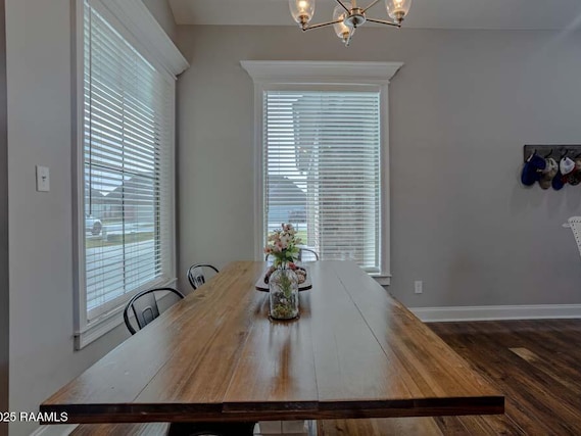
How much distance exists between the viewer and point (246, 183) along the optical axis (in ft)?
10.9

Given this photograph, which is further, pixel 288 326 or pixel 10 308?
pixel 10 308

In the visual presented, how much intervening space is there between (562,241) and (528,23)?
220 cm

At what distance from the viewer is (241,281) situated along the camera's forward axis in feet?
6.32

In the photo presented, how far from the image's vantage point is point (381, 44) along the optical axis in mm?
3276

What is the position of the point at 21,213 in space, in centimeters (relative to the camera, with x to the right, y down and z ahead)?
(-113, -2, 147)

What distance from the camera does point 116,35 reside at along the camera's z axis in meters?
2.21

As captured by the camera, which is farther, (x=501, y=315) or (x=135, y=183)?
(x=501, y=315)

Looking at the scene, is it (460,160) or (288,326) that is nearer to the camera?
(288,326)

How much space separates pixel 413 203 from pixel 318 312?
7.65 feet

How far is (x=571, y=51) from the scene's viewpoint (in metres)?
3.29

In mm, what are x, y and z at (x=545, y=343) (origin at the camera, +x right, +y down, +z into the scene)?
(2123, 1044, 2706)

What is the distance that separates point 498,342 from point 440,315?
0.62m

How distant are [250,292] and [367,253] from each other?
1924 mm

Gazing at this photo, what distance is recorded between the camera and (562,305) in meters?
3.32

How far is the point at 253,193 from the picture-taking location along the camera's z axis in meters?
3.32

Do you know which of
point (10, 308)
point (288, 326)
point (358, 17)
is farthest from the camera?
point (358, 17)

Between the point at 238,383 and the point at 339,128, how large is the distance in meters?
2.90

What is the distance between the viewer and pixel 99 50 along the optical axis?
202cm

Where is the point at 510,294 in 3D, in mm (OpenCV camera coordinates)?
(2236, 779, 3329)

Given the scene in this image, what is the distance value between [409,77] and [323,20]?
101 centimetres

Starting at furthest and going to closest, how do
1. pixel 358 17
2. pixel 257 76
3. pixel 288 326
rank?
pixel 257 76 → pixel 358 17 → pixel 288 326

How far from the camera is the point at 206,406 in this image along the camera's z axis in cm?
72
